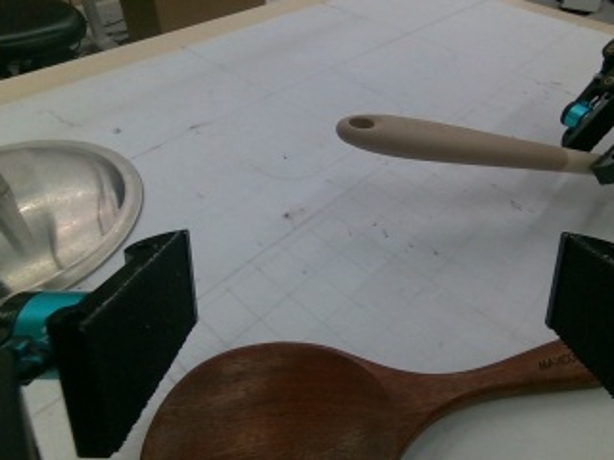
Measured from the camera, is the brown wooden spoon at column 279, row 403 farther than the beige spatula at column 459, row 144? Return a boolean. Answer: false
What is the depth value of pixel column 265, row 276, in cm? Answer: about 22.0 cm
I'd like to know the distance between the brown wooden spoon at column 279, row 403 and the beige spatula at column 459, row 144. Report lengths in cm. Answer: about 14.8 cm
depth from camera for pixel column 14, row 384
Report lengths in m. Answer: about 0.058 m
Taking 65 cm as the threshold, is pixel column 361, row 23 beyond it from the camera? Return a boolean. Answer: false
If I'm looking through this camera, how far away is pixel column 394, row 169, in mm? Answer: about 286 mm
